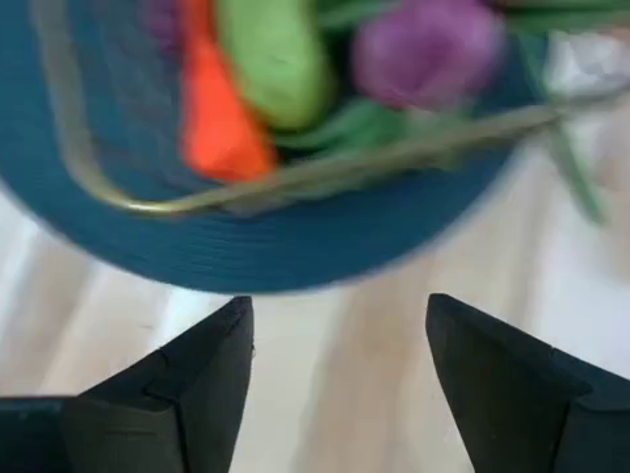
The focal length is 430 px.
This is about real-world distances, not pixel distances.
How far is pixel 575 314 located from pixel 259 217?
0.623 feet

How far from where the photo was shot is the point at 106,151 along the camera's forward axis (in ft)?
0.767

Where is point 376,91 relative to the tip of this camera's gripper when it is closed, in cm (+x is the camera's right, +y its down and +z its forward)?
(1.7, -7.7, 5.7)

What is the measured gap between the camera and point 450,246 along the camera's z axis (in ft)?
0.810

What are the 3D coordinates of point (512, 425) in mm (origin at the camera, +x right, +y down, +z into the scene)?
(33, 32, 72)

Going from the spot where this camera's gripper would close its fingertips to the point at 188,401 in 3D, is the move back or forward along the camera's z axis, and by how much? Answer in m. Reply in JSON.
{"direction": "back", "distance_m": 0.048}

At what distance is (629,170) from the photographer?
268 mm

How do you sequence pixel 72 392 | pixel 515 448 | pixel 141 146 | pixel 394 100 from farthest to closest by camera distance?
1. pixel 141 146
2. pixel 72 392
3. pixel 394 100
4. pixel 515 448

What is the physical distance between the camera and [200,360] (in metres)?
0.069

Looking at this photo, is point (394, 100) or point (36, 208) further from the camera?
point (36, 208)

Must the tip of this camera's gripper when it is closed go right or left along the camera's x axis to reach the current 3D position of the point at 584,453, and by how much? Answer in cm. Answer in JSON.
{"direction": "right", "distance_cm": 2.9}

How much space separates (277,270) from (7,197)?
153mm

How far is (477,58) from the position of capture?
0.159 meters

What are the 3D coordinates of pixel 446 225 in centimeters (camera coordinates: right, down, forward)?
(7.6, -0.6, 24.8)

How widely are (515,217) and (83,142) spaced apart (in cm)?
25.2

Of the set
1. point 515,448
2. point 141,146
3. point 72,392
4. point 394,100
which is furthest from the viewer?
point 141,146

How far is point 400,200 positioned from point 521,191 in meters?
0.075

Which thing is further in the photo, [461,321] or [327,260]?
[327,260]

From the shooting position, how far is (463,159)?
0.256 metres

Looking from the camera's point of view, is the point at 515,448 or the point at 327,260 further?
the point at 327,260

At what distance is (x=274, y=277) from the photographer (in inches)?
9.15

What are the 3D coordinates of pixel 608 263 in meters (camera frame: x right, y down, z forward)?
(0.174, 0.016, 0.256)

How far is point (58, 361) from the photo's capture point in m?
0.215

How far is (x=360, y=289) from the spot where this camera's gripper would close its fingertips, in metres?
0.129

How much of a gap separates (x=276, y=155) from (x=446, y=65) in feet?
0.293

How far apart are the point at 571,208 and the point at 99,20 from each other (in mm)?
303

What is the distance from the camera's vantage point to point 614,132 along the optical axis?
271mm
